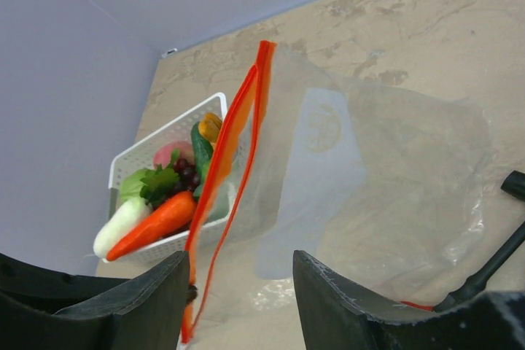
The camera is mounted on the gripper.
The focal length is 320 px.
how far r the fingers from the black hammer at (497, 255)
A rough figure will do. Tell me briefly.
It measures 0.27 meters.
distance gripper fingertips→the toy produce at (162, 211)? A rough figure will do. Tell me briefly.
0.34 meters in a straight line.
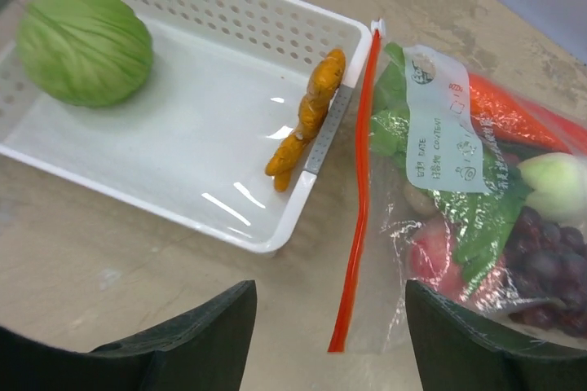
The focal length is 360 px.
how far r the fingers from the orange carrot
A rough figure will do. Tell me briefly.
It measures 0.22 meters.
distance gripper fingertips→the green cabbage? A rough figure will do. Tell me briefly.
0.27 meters in a straight line.
